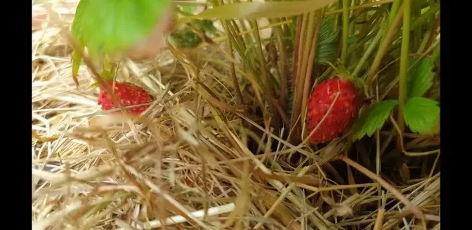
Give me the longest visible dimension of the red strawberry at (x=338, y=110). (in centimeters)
2.1 cm

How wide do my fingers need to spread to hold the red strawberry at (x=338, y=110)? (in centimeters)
1.4 cm

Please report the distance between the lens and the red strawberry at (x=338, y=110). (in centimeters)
20.5 cm

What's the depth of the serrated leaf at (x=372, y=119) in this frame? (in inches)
8.0 in

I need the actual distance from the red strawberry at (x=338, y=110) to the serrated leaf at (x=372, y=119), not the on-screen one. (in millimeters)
10 mm

